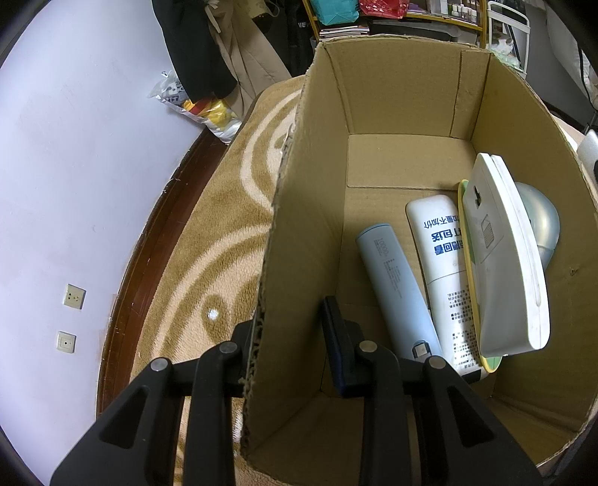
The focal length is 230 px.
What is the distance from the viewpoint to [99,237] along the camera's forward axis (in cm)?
65.4

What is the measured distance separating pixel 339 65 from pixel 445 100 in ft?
0.318

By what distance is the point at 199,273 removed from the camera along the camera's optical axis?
22.5cm

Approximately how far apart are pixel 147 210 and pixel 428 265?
1.034 metres

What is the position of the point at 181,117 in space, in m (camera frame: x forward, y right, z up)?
(0.845, -0.519, 0.573)

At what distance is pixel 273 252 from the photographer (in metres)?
0.074

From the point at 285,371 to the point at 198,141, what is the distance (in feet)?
3.795

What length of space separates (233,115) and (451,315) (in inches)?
39.42

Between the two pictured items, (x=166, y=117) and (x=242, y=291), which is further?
(x=166, y=117)

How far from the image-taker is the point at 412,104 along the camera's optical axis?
156 millimetres

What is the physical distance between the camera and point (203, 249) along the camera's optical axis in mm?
238

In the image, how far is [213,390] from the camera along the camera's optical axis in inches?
2.13

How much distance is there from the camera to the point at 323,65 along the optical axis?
4.88 inches

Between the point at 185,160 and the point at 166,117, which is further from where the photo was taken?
the point at 185,160

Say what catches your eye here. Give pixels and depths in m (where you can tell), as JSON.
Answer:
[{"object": "grey-blue dome", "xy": [542, 224]}, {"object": "light-blue power bank", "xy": [396, 284], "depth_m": 0.126}, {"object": "open cardboard box", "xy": [299, 209], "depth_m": 0.093}]

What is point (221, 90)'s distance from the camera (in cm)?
70.4

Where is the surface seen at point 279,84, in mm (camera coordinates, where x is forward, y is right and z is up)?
(379, -32, 317)
